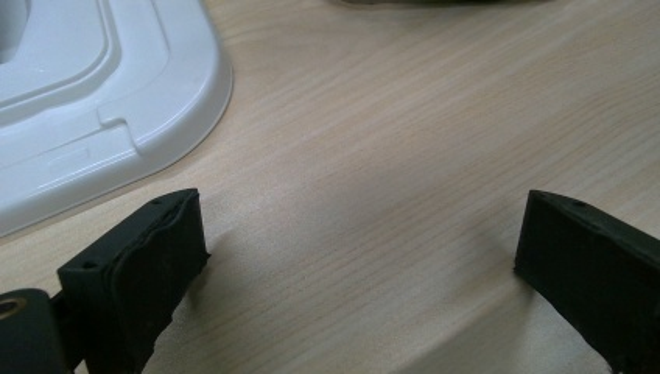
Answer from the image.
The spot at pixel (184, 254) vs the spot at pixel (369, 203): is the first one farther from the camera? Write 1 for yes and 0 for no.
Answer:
0
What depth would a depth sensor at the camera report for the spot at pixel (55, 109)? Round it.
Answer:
4 inches.
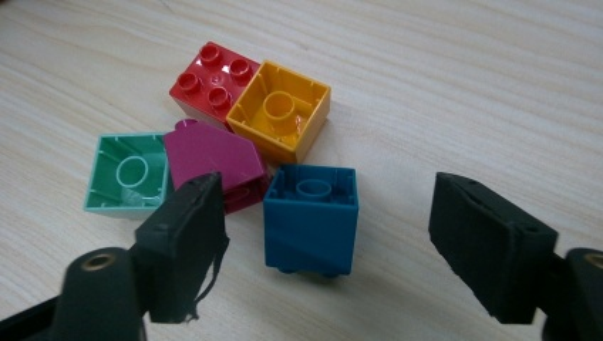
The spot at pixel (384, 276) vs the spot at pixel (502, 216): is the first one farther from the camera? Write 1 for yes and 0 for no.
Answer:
1
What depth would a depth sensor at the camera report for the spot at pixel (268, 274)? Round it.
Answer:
5 inches.
